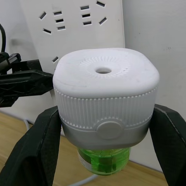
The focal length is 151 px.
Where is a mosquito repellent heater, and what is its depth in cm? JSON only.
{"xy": [106, 95], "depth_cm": 6.8}
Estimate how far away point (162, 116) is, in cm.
7.9
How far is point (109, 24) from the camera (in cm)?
13.4
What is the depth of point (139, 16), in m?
0.152
